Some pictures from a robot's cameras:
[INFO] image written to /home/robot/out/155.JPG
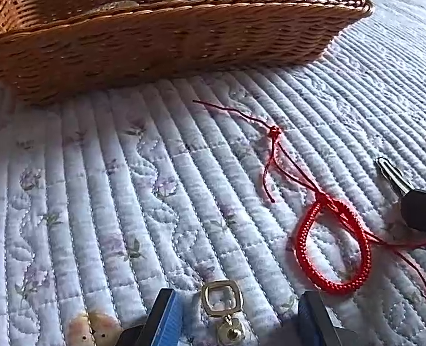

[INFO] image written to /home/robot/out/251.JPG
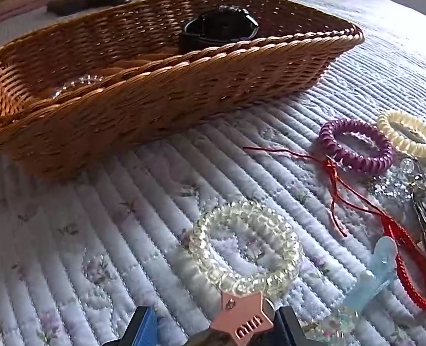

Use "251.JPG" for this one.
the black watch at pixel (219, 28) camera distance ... 10.3 inches.
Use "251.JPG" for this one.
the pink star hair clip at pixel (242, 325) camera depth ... 4.2 inches.
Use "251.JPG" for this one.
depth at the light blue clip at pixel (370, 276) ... 4.6 inches.
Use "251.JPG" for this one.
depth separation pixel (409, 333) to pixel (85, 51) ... 6.2 inches.
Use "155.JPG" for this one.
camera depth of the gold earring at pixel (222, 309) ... 4.7 inches.
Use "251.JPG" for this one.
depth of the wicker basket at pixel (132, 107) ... 6.1 inches.
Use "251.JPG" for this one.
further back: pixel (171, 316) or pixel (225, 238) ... Pixel (225, 238).
